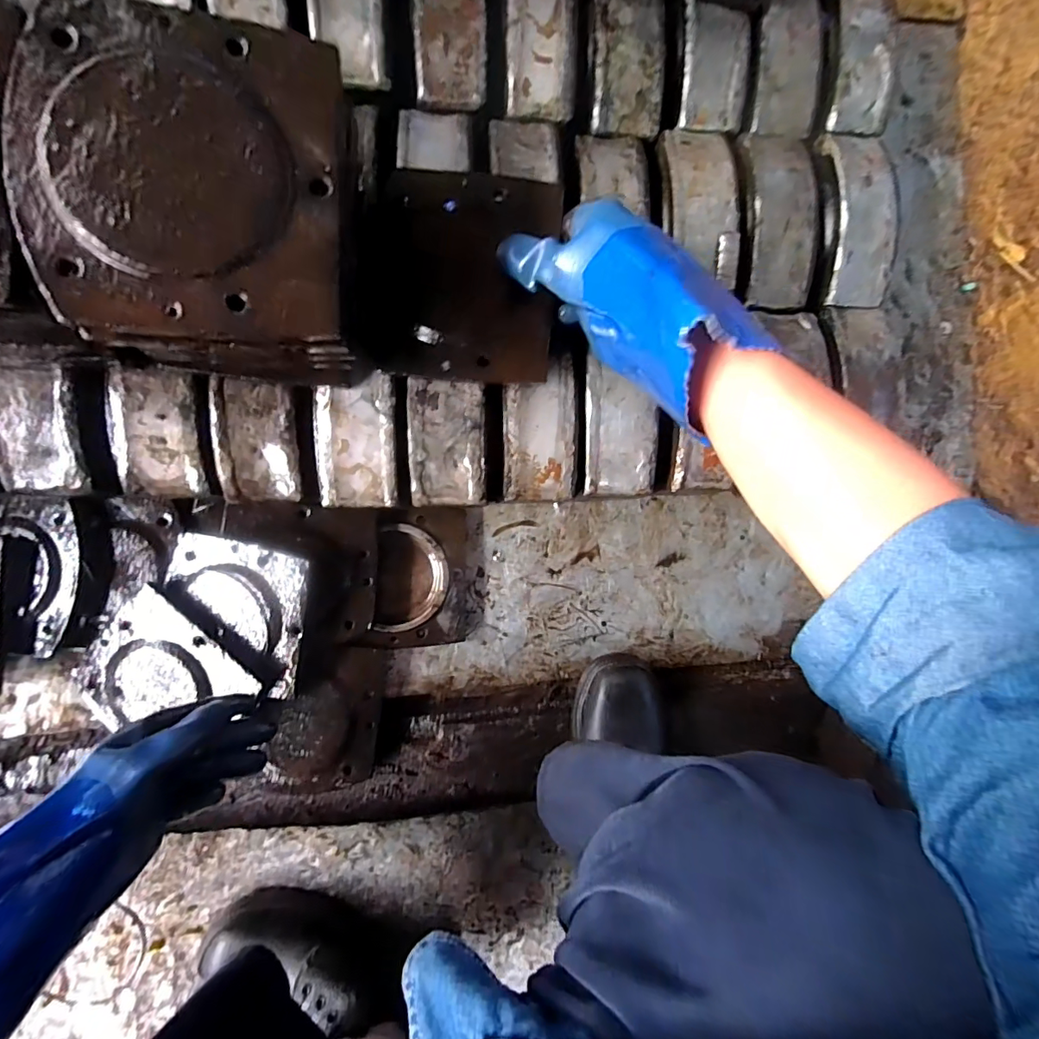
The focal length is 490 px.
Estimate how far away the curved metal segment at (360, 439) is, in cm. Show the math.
Opposite edges: (375, 371), (377, 507)
Physical span ≈ 10.6 cm
Apparent span = √((377 − 375)² + (507 − 371)²) = 136 px
Distance from the camera = focal length × physical span / apparent span = 490 × 10.6 / 136 = 38.2 cm
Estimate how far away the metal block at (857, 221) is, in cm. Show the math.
Opposite edges: (855, 137), (862, 308)
Physical span ≈ 15.9 cm
Apparent span = √((862 − 855)² + (308 − 137)²) = 171 px
Distance from the camera = focal length × physical span / apparent span = 490 × 15.9 / 171 = 45.6 cm
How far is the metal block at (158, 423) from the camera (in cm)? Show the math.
Opposite edges: (148, 368), (167, 497)
Physical span ≈ 10.0 cm
Apparent span = √((167 − 148)² + (497 − 368)²) = 130 px
Distance from the camera = focal length × physical span / apparent span = 490 × 10.0 / 130 = 37.7 cm
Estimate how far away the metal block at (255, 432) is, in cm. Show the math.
Opposite edges: (248, 379), (259, 501)
Physical span ≈ 9.6 cm
Apparent span = √((259 − 248)² + (501 − 379)²) = 122 px
Distance from the camera = focal length × physical span / apparent span = 490 × 9.6 / 122 = 38.6 cm
